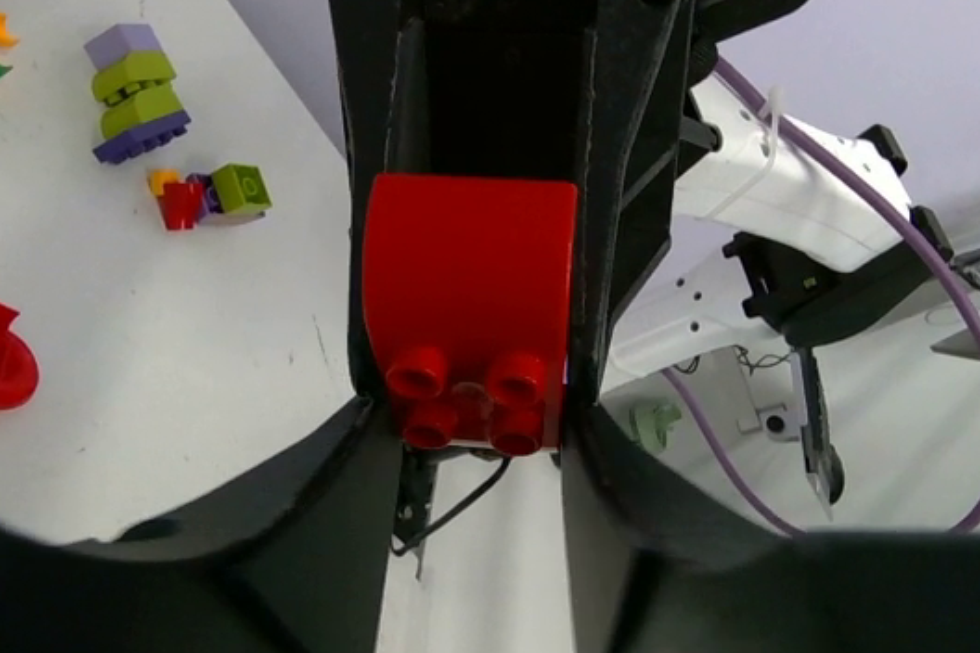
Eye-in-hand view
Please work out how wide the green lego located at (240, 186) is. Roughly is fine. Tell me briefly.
It's about 3 cm across.
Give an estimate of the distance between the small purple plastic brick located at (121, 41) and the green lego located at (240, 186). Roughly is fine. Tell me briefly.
Close to 11 cm.
